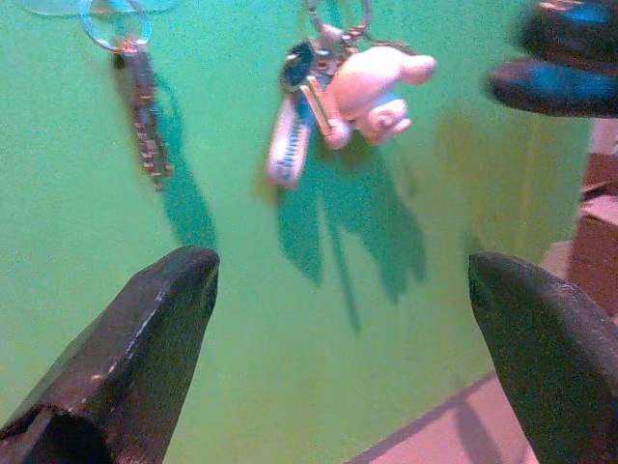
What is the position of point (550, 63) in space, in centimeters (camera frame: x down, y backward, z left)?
(-6.6, -15.5, -9.4)

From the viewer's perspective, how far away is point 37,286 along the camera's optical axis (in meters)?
0.151

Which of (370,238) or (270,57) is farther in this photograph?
(370,238)

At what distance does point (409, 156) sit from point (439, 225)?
60mm

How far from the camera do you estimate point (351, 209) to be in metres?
0.221

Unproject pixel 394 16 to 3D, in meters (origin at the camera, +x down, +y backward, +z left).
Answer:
(-0.107, -0.195, -0.041)

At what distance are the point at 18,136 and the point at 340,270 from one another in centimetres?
16.2

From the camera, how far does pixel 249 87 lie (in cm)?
17.0

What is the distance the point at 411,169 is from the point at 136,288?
0.194m

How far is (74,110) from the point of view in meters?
0.140

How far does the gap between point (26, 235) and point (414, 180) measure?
0.645 ft

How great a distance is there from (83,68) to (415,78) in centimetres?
12.6

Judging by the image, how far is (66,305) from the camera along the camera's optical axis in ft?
0.519

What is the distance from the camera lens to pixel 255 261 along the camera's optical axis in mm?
198

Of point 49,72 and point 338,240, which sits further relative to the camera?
point 338,240

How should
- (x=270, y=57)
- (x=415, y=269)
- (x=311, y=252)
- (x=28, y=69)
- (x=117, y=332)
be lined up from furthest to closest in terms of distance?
(x=415, y=269), (x=311, y=252), (x=270, y=57), (x=28, y=69), (x=117, y=332)

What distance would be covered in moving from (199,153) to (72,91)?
49mm

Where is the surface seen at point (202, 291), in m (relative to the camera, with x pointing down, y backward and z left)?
(0.014, -0.089, 0.025)

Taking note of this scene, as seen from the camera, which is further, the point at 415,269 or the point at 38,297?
the point at 415,269

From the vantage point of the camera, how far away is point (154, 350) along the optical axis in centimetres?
6.6

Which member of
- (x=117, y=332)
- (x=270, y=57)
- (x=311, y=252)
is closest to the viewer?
(x=117, y=332)

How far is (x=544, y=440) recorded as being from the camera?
2.81 inches

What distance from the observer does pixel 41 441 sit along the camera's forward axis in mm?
51
